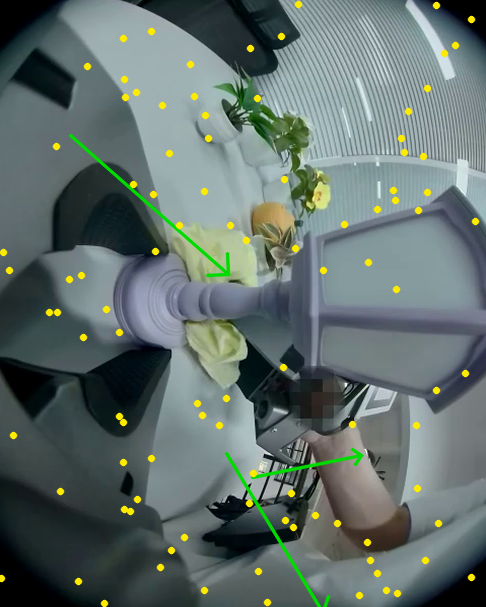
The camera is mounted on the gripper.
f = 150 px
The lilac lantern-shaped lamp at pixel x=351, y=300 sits 3.3 cm from the camera.
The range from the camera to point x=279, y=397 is 12.7 cm.
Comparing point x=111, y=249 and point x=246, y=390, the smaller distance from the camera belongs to point x=111, y=249.
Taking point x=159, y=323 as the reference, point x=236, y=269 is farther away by 2.7 cm.
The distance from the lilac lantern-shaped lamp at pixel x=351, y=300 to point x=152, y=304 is 9.9 cm.
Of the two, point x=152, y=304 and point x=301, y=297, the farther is point x=152, y=304.
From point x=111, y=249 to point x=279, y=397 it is 17.9 cm.
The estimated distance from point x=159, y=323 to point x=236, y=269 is 6.9 cm.
